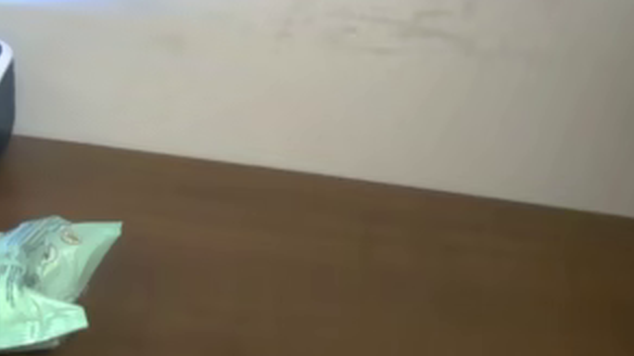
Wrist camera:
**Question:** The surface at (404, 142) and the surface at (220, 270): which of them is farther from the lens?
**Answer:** The surface at (404, 142)

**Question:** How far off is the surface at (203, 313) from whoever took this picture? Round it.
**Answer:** About 16 inches

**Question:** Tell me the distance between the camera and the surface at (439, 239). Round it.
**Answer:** About 22 inches

